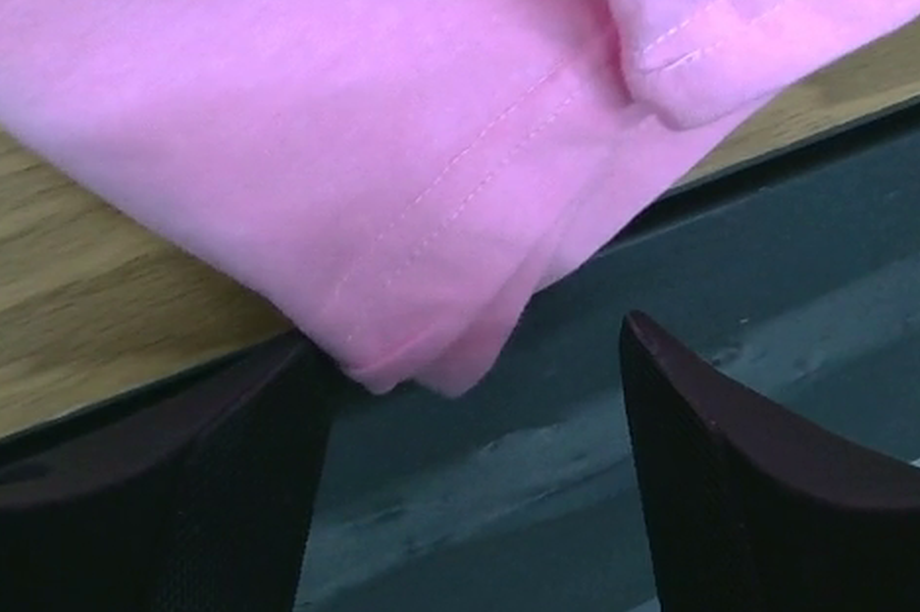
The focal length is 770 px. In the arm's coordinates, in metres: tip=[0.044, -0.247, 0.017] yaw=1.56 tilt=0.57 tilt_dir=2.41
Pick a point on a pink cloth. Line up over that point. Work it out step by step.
Pink cloth: at (379, 24)
Going straight down, the gripper lands at: (472, 331)
Offset right in the picture ≈ -0.014 m
Offset up in the picture ≈ 0.059 m
Picture right, in the arm's axes = (cos(yaw), sin(yaw)) = (cos(1.56), sin(1.56)) = (0.011, 1.000)
Picture up, in the arm's axes = (-sin(yaw), cos(yaw)) = (-1.000, 0.011)
Move = offset right · picture right + offset up · picture up = -0.014 · (0.011, 1.000) + 0.059 · (-1.000, 0.011) = (-0.059, -0.013) m
New position = tip + move = (0.044, -0.247) + (-0.059, -0.013) = (-0.015, -0.260) m
Distance to move = √((-0.059)² + (-0.013)²) = 0.060 m
Lined up to begin with (within 0.02 m)? 0.060 ≥ 0.02, so no
